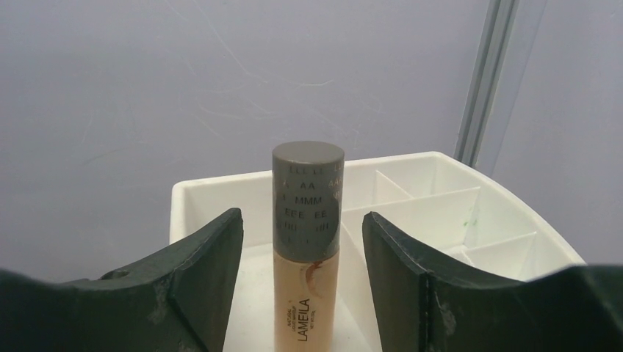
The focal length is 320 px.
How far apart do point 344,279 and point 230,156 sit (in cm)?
29.7

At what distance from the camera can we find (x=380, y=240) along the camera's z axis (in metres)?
0.115

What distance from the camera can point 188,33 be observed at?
37.1cm

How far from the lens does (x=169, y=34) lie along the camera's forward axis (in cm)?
36.5

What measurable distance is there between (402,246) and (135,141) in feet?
1.289

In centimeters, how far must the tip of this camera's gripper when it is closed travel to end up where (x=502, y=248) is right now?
13.8

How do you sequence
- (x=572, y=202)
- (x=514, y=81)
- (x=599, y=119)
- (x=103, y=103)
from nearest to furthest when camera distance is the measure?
(x=103, y=103) < (x=599, y=119) < (x=572, y=202) < (x=514, y=81)

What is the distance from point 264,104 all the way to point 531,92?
41.7 cm

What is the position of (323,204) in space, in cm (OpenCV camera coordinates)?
(0.6, 1.0, 12.6)

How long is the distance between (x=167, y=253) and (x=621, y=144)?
0.539m

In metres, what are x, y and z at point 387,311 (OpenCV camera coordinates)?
(0.027, 0.044, 0.105)

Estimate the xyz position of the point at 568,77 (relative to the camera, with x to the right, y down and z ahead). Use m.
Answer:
(0.369, -0.145, 0.445)

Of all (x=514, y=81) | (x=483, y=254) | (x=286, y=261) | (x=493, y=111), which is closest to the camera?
(x=286, y=261)

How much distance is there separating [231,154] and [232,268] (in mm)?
334

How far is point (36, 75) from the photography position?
33.7cm

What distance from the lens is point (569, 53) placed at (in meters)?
0.441

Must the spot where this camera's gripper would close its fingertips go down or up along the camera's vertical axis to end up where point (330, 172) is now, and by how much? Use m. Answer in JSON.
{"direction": "up", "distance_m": 0.021}

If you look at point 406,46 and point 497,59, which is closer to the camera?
point 406,46

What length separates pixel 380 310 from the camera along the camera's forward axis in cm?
11.4

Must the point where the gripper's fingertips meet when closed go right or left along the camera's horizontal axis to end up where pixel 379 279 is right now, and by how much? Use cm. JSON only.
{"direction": "right", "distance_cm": 2.9}

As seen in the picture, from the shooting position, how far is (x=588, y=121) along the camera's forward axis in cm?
42.8

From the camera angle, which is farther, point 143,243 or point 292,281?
point 143,243

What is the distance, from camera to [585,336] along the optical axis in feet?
0.116

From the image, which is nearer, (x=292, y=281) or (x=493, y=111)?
(x=292, y=281)

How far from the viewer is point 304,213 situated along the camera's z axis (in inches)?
4.97

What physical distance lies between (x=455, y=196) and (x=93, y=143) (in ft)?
1.316

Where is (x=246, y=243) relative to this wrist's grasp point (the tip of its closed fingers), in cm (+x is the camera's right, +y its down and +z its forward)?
(-4.6, 3.2, 10.3)
